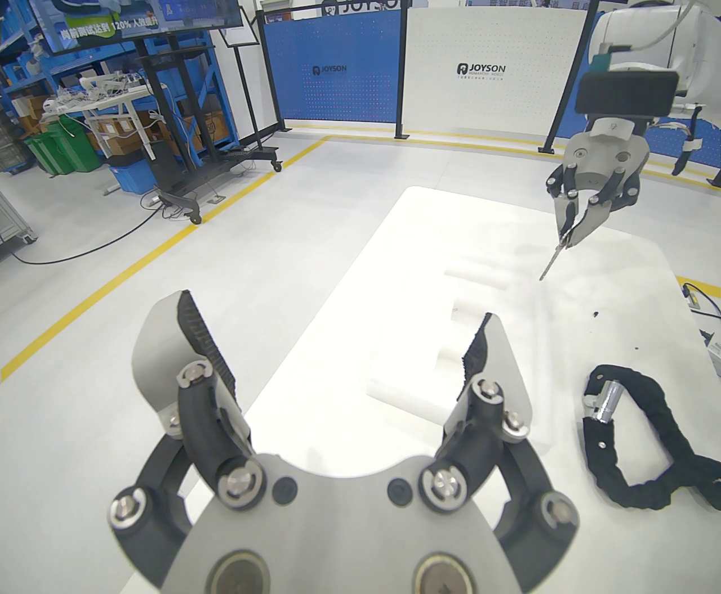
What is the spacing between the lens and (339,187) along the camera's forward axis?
84.61 inches

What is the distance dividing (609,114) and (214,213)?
221.2cm

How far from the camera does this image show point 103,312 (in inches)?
52.19

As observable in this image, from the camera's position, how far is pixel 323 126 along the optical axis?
3273 mm

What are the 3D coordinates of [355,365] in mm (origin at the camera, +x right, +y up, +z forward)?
(14, -87, 368)

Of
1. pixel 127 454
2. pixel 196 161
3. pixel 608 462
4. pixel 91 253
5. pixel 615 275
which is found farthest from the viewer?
pixel 196 161

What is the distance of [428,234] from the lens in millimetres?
580

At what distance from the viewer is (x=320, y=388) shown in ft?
1.14

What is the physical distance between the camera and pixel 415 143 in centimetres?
280.9

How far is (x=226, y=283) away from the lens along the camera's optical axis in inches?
55.76

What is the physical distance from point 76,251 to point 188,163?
1026 mm

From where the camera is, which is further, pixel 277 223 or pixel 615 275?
pixel 277 223

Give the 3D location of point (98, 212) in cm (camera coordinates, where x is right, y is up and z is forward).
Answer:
(-211.4, 76.9, 218.2)

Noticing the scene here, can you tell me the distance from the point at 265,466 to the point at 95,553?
1.13m

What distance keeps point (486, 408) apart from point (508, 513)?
28 millimetres

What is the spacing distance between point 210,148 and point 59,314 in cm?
167.1

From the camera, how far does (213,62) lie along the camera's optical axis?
7.606 ft

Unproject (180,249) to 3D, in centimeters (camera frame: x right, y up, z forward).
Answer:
(-104.1, 33.2, 167.6)

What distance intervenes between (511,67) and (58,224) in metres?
4.11

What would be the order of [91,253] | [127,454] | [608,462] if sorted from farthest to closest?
[91,253] > [127,454] > [608,462]

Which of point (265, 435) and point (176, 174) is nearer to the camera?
point (265, 435)

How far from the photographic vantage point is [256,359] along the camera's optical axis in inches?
42.44

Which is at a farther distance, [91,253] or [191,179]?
[191,179]
